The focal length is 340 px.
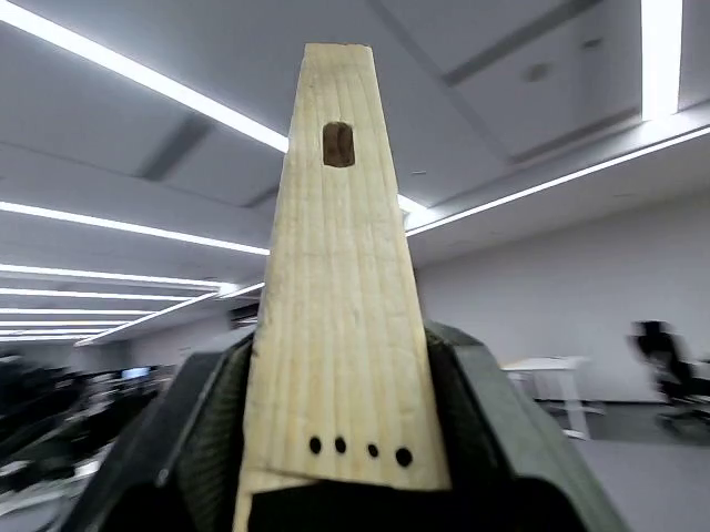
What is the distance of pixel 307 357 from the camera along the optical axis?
0.075 m

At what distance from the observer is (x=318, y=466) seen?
6.5 centimetres

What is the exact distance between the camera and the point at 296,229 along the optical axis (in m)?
0.093

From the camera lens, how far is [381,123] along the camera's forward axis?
11.4 centimetres

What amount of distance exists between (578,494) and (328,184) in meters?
0.090

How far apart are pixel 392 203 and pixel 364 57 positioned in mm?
78

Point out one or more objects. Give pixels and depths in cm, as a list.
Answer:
- loose wooden leg (338,278): 8.5 cm

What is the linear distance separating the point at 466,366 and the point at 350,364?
2.4cm

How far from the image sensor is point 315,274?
0.282 feet

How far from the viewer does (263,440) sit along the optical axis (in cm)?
6.9

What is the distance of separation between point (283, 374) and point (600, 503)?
58 millimetres

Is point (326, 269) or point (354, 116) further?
point (354, 116)

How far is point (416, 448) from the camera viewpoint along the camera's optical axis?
0.219 feet

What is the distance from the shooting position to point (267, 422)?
7.0cm

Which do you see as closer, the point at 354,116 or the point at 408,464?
the point at 408,464

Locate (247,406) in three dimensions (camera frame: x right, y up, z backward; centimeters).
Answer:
(-2.1, -2.3, -7.1)

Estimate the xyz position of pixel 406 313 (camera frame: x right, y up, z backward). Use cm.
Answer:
(1.4, -0.4, -7.9)

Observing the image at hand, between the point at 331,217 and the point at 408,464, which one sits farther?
the point at 331,217
